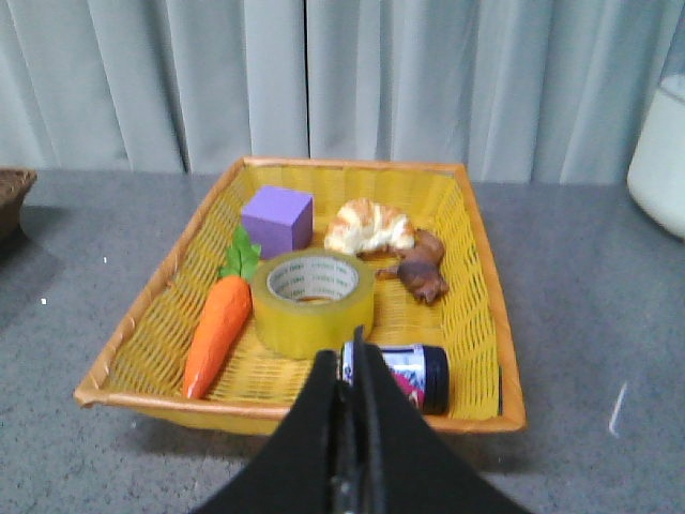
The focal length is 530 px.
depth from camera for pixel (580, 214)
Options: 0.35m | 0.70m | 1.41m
0.70m
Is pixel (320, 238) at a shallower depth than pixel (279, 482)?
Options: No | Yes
No
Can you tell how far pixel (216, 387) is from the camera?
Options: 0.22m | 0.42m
0.42m
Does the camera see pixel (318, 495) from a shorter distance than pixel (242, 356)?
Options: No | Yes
Yes
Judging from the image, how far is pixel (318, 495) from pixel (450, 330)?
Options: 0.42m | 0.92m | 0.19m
0.42m
